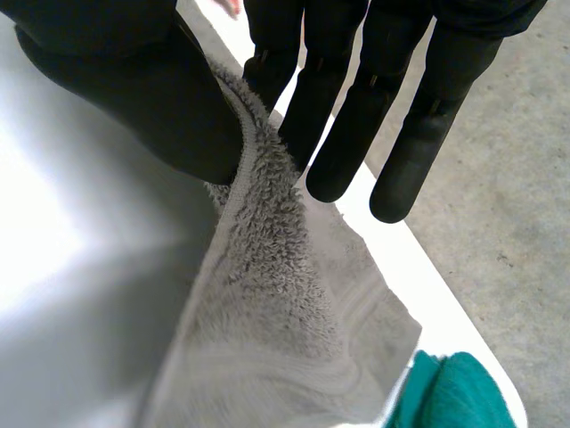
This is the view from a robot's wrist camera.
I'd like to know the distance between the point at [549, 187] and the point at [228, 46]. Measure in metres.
Approximately 0.548 metres.
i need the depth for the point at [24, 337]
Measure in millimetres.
Approximately 177 millimetres.
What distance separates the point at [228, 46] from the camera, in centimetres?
Approximately 54.3 centimetres.
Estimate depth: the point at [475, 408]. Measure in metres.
Approximately 0.342 metres.
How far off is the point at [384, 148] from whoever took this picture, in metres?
Approximately 0.679 metres.
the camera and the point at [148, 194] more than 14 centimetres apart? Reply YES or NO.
YES.
